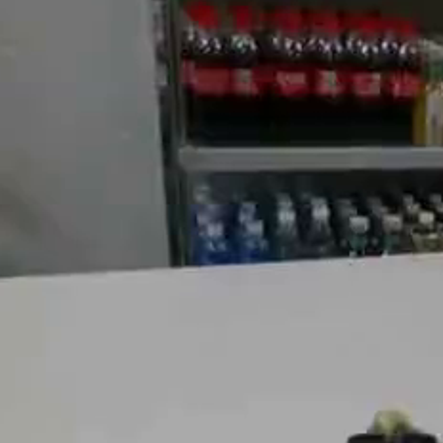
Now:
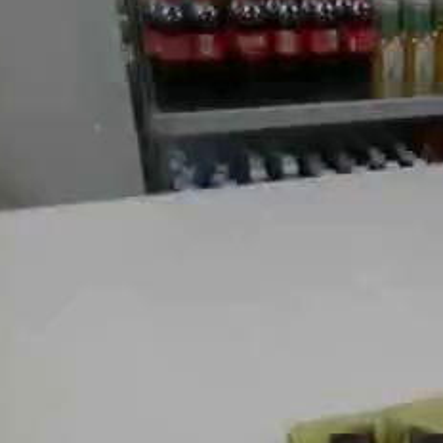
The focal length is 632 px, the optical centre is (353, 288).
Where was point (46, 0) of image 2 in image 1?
[83, 20]
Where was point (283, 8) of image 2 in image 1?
[326, 47]
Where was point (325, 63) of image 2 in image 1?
[366, 107]
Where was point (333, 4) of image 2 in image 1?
[379, 46]
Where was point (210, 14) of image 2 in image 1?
[250, 48]
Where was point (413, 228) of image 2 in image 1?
out of view
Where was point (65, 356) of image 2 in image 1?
out of view
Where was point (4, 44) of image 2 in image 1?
[36, 61]
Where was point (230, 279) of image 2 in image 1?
[268, 405]
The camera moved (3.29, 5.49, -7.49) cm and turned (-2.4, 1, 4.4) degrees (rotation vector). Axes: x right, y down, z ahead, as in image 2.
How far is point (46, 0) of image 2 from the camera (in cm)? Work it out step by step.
In image 1: (83, 20)
Lens distortion: small
Without the rotation = (83, 20) rotated by (2.4, -1, -4.4) degrees = (43, 9)
Parallax in y = 9 - 0 = 9 px, too small to triangulate
Estimated depth: about 156.5 cm
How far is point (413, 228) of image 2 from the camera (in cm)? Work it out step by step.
In image 1: out of view, so can't triangulate
Estimated depth: about 47.1 cm
